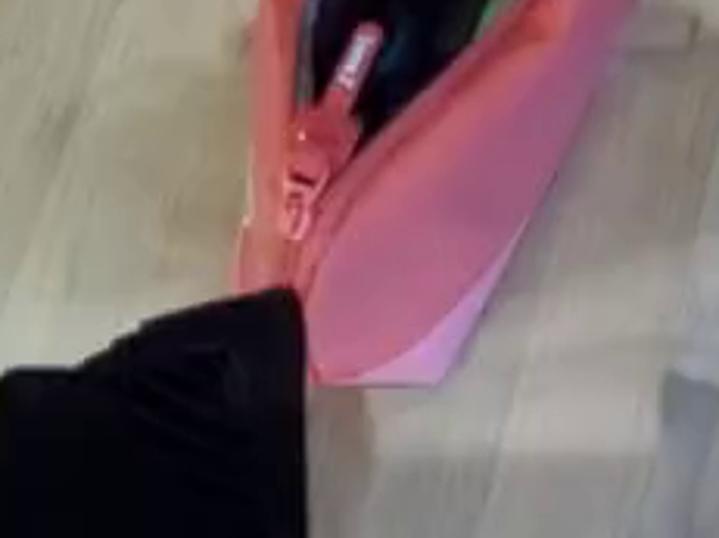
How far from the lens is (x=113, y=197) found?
41.2 centimetres

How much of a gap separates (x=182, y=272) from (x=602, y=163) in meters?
0.153

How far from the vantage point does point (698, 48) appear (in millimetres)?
408

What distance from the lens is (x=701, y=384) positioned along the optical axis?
379 millimetres

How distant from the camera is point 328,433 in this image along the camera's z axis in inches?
15.10

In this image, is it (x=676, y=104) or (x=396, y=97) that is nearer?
(x=396, y=97)

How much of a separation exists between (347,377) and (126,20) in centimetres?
17.2

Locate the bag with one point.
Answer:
(462, 38)

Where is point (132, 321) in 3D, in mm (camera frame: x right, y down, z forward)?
(-81, 19, 400)

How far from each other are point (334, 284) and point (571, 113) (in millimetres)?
91

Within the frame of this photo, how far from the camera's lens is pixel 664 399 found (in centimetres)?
37.9

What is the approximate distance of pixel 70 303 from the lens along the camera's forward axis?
40.4 cm

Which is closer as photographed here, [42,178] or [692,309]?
[692,309]

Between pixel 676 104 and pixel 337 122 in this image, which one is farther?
pixel 676 104

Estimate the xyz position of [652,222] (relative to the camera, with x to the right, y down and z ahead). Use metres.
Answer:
(0.100, -0.016, 0.394)

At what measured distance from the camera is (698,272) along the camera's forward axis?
0.388 meters

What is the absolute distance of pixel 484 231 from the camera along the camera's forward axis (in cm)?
34.3

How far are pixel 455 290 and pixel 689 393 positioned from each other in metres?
0.089
